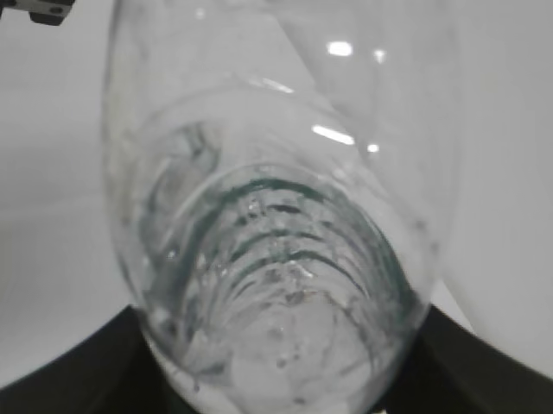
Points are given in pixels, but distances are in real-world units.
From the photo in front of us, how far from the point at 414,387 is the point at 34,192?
291 millimetres

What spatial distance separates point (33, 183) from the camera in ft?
0.98

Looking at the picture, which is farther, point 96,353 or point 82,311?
point 82,311

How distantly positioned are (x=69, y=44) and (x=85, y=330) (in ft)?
0.82

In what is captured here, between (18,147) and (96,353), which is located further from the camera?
(18,147)

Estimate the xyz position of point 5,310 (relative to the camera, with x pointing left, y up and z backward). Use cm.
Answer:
(16.1, -7.0, -25.3)

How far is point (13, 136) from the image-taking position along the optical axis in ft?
1.00

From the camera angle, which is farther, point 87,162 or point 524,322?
point 524,322

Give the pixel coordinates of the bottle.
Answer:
(276, 250)

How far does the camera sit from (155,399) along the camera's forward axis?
0.09 m

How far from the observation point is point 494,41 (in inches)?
15.59

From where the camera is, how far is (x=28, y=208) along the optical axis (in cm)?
28.8

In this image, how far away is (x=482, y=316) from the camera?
460mm

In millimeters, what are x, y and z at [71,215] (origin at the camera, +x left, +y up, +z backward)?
(147, -17, -303)

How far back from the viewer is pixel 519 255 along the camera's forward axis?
1.380 feet

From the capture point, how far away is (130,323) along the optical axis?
0.09 metres

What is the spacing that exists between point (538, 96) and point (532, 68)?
25 mm
